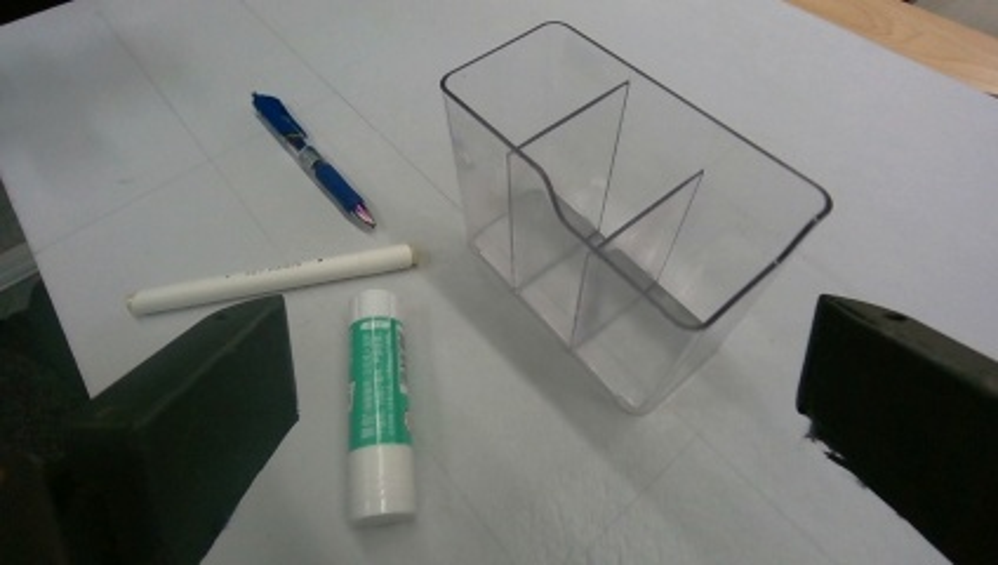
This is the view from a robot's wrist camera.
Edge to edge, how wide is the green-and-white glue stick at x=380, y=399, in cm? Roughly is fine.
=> 2
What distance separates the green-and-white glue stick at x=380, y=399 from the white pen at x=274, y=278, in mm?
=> 96
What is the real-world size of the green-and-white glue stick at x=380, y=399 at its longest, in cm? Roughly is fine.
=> 10
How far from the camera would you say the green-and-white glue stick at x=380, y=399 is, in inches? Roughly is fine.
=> 8
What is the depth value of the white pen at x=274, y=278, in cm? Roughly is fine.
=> 26
